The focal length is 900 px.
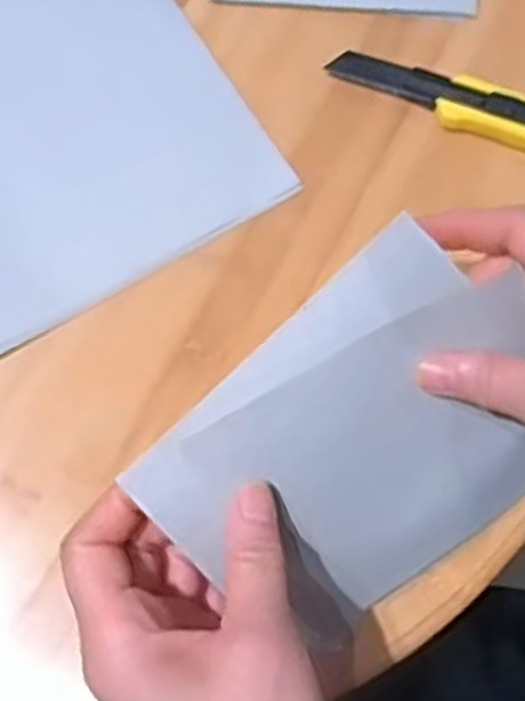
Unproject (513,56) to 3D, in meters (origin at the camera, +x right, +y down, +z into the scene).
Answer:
(0.140, -0.164, 0.489)

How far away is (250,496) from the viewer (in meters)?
0.333

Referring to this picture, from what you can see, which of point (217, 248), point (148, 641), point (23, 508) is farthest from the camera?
point (217, 248)

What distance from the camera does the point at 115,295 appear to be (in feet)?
1.481

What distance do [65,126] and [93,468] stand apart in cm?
19.2

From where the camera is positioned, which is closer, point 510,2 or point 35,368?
point 35,368

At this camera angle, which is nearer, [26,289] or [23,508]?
[23,508]

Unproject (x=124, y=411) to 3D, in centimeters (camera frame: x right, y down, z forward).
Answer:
(-6.5, 2.9, 43.3)

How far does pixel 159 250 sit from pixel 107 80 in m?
0.104

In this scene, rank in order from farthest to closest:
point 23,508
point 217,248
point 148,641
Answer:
point 217,248
point 23,508
point 148,641

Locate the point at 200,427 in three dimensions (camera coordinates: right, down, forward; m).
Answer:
(-0.022, 0.028, 0.330)

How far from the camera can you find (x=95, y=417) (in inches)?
16.94

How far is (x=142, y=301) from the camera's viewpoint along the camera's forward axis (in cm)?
45.1

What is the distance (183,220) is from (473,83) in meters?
0.171

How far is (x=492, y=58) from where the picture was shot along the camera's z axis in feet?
1.604

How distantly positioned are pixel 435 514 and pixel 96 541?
14.5 centimetres

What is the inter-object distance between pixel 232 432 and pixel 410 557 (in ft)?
0.356

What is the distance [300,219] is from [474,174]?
9.4 cm

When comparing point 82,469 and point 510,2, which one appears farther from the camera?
point 510,2

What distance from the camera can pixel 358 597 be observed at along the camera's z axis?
1.249ft

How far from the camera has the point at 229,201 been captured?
0.475 metres

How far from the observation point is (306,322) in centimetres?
34.5

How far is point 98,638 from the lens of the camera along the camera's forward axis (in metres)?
0.309
